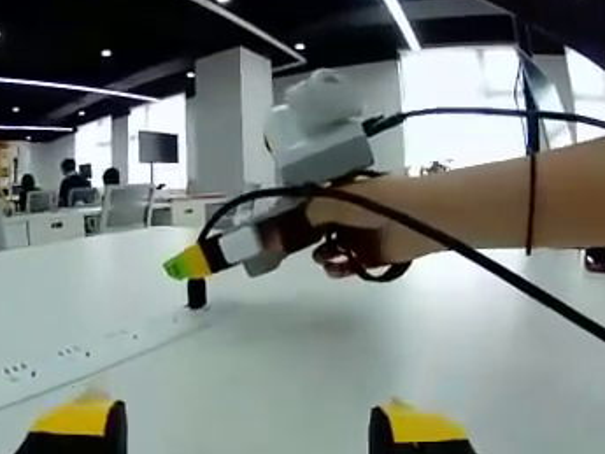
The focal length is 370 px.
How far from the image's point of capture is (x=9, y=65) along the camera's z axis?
3426 mm

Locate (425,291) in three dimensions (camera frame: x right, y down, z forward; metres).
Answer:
(0.134, 0.069, 0.383)

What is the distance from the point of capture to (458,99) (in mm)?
4288

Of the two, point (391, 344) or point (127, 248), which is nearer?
point (391, 344)

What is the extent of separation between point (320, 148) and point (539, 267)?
41.1 centimetres

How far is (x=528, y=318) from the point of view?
282mm

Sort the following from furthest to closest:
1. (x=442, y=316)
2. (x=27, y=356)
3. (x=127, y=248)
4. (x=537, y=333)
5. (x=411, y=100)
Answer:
(x=411, y=100) → (x=127, y=248) → (x=442, y=316) → (x=537, y=333) → (x=27, y=356)

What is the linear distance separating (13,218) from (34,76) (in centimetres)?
382.7

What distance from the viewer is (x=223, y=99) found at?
4.241 meters

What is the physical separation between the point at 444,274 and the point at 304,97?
0.308 meters

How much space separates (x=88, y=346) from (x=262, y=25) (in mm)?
4464

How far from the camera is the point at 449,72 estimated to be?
4309mm

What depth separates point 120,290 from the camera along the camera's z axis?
14.90 inches

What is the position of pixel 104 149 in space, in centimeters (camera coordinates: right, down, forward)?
(-318.3, -128.2, 533.1)

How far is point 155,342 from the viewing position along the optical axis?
247mm

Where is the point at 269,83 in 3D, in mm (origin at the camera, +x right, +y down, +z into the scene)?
(-394, -1894, 4633)

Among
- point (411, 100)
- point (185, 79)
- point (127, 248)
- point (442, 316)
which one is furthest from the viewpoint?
point (185, 79)

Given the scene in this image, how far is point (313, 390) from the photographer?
19.6 centimetres

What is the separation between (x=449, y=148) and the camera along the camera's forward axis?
4371 millimetres

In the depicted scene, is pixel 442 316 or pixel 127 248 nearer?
pixel 442 316

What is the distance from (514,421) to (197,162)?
467.1 centimetres

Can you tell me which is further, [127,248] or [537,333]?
[127,248]

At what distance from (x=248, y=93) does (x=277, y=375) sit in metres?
4.403
